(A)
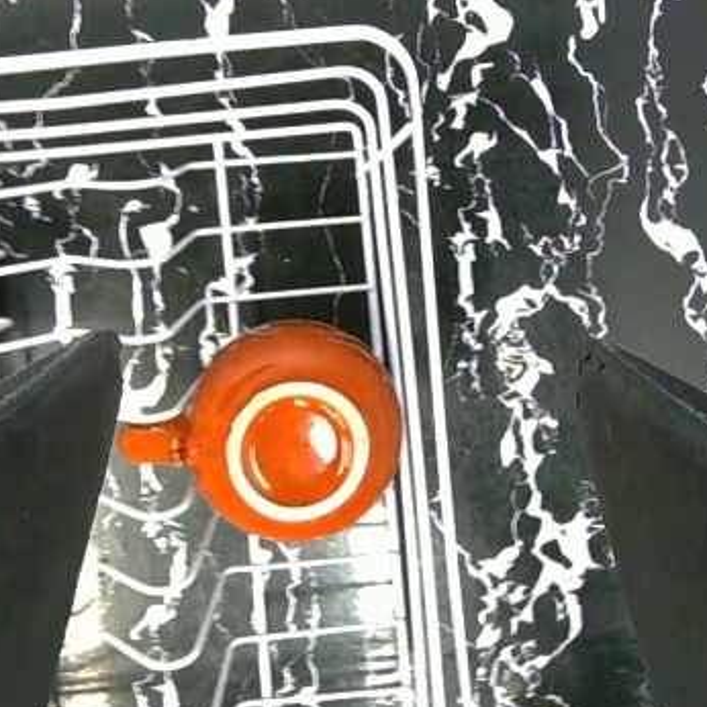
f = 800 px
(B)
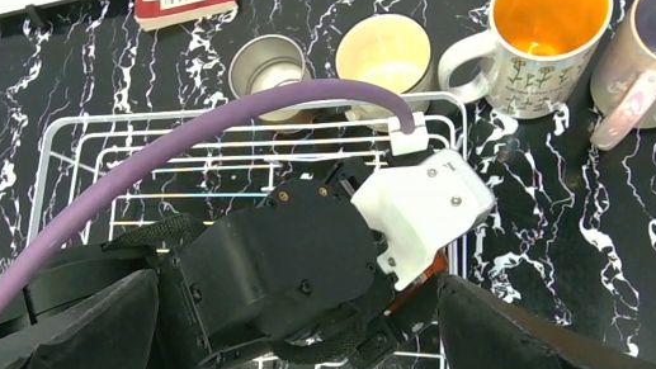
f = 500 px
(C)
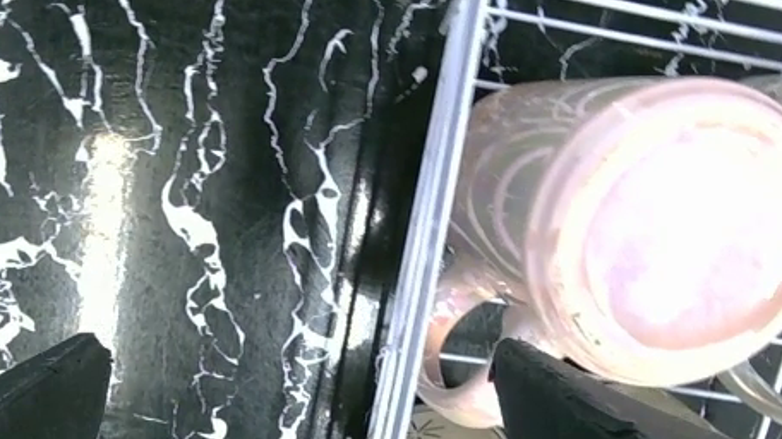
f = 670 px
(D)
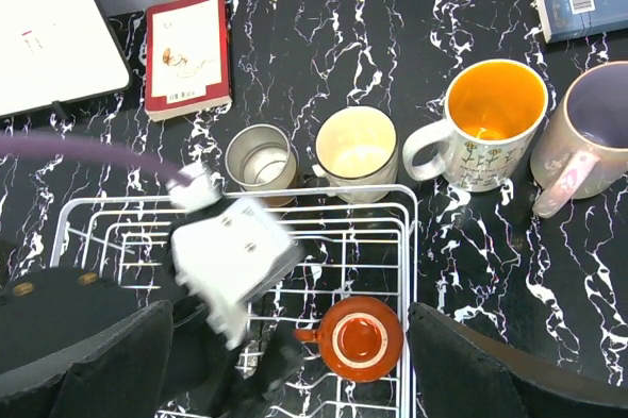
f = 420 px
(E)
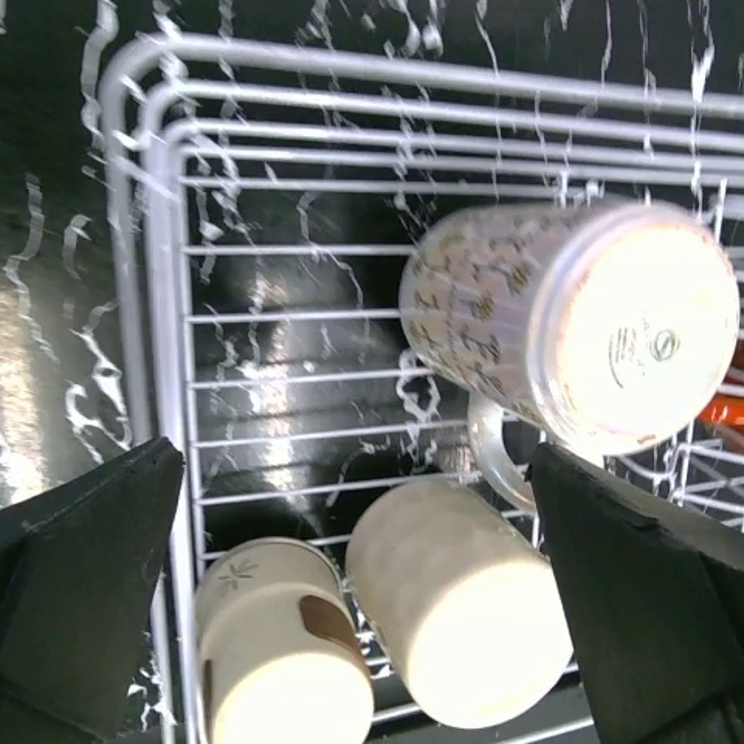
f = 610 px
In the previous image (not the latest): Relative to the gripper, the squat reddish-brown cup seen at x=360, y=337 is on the right.
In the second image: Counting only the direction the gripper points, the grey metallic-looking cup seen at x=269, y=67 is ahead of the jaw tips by 38.5 cm.
